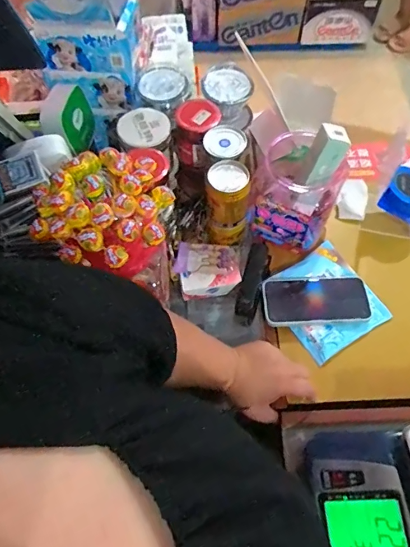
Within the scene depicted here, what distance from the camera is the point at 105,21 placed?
585 mm

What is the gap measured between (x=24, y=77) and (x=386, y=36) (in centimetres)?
220.1

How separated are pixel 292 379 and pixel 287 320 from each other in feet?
0.348

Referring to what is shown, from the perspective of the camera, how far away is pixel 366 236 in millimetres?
759

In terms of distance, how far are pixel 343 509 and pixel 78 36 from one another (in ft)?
2.387

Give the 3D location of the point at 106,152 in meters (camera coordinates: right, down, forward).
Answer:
(-0.121, -0.148, 0.514)

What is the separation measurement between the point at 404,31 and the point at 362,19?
0.262m

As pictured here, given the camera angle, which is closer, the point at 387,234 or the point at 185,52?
the point at 387,234

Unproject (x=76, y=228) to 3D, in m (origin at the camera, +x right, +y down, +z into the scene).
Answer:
(-0.137, -0.048, 0.450)

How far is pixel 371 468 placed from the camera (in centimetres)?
51.0

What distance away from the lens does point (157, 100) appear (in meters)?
0.685

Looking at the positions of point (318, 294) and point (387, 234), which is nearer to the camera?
point (318, 294)

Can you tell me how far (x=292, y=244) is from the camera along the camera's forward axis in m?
0.710

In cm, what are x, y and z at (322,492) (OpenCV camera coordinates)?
(14.8, 27.6, 53.2)

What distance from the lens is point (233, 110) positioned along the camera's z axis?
0.713 metres

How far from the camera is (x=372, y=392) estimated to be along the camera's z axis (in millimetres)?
626

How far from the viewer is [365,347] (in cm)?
66.0

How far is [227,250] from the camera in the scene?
27.35 inches

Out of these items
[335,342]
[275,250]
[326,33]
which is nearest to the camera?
[335,342]

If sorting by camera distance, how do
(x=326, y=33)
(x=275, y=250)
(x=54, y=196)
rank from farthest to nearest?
1. (x=326, y=33)
2. (x=275, y=250)
3. (x=54, y=196)

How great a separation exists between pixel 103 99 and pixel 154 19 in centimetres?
45.6

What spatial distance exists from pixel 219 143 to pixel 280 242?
19.7cm

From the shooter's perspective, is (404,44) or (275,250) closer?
(275,250)
